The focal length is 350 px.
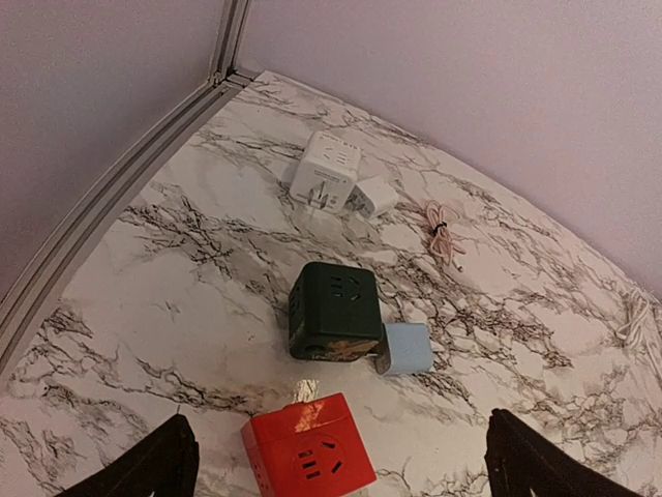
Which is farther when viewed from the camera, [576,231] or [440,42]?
[576,231]

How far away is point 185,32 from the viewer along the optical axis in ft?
1.19

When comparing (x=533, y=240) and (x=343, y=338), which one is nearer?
(x=343, y=338)

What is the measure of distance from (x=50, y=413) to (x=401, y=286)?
1.066 feet

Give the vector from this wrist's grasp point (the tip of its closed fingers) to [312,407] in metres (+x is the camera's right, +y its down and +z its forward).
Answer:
(-0.015, 0.034, 0.095)

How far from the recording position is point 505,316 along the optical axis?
0.38 metres

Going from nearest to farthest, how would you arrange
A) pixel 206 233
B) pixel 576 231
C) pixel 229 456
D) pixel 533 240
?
1. pixel 229 456
2. pixel 206 233
3. pixel 533 240
4. pixel 576 231

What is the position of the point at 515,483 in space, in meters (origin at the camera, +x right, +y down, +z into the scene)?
(0.049, 0.062, 0.074)

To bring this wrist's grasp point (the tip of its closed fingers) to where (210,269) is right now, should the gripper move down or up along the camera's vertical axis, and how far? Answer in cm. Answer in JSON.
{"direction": "up", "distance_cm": 4.1}

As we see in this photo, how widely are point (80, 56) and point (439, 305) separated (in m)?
0.42

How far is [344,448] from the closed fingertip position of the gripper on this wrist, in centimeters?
10.3

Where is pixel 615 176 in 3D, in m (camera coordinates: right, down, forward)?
(0.520, -0.147, 0.499)

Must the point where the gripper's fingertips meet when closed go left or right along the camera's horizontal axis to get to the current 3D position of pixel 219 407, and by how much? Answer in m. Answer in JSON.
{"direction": "left", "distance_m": 0.083}

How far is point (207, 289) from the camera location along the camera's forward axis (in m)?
0.27

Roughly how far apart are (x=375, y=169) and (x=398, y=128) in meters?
0.14

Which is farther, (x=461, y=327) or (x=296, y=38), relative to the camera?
(x=296, y=38)

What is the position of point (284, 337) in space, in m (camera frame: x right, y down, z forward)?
(-0.041, 0.064, 0.269)

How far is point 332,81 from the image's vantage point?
513 millimetres

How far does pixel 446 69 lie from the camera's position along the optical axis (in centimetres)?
46.3

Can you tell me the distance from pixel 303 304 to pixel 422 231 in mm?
219

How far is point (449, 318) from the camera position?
1.125 feet

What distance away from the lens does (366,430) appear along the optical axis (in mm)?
247

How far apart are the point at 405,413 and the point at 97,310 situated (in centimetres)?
25.9

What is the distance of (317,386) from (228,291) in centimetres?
10.3

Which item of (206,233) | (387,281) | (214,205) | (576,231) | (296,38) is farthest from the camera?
(576,231)

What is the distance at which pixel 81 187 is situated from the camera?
305 millimetres

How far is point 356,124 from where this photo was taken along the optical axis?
19.42 inches
